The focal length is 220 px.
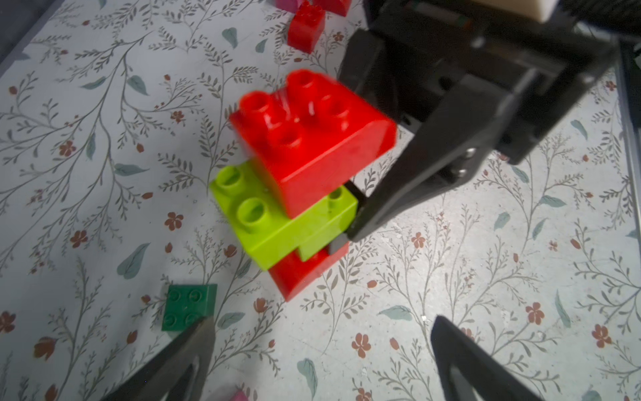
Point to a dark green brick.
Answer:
(189, 307)

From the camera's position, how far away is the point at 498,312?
208 mm

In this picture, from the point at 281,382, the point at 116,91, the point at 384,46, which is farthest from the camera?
the point at 116,91

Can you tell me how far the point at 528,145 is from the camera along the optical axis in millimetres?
103

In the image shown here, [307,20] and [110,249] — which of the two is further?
[307,20]

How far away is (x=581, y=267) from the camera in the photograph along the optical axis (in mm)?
225

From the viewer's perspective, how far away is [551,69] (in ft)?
0.27

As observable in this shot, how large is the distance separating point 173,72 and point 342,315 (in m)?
0.30

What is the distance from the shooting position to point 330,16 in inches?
11.69

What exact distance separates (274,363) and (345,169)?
0.592 feet

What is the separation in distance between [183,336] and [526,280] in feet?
0.94

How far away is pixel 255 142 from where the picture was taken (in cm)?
6.7

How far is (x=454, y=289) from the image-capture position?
8.32 inches

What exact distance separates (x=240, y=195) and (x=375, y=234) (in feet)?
0.56

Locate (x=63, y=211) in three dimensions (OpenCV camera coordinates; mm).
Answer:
(-237, 10, 206)

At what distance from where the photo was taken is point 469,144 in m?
0.09

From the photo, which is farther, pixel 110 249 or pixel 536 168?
pixel 536 168

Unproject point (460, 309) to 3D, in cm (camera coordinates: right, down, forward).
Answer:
(13.0, 9.6, 20.7)
